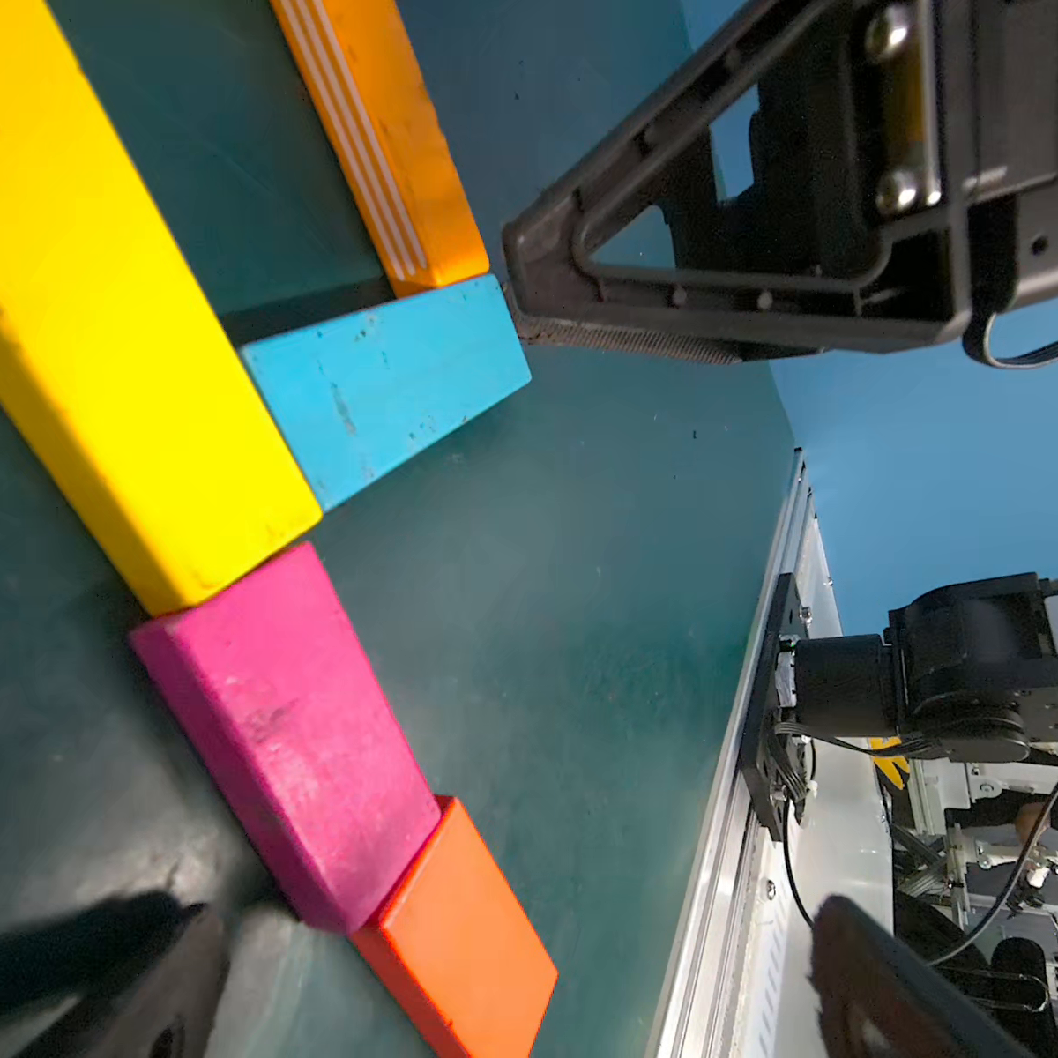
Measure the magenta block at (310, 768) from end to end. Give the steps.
Physical span ≈ 5.9 cm
Edge pixels: (221, 593), (380, 903)
Apparent span = √((380 − 221)² + (903 − 593)²) = 348 px
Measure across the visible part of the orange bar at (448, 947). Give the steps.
Physical span ≈ 3.4 cm
Edge pixels: (386, 985), (519, 905)
Apparent span = √((519 − 386)² + (985 − 905)²) = 155 px
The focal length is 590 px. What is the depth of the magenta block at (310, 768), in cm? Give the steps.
Distance from the camera = focal length × physical span / apparent span = 590 × 5.9 / 348 = 10.0 cm
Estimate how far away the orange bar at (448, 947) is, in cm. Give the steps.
Distance from the camera = focal length × physical span / apparent span = 590 × 3.4 / 155 = 12.9 cm
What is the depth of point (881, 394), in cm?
53.3
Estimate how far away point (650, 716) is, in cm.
23.8
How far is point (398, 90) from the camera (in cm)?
13.5
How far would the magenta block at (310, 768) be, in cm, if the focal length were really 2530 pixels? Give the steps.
Distance from the camera = focal length × physical span / apparent span = 2530 × 5.9 / 348 = 42.9 cm
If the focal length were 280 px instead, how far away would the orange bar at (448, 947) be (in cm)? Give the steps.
Distance from the camera = focal length × physical span / apparent span = 280 × 3.4 / 155 = 6.1 cm
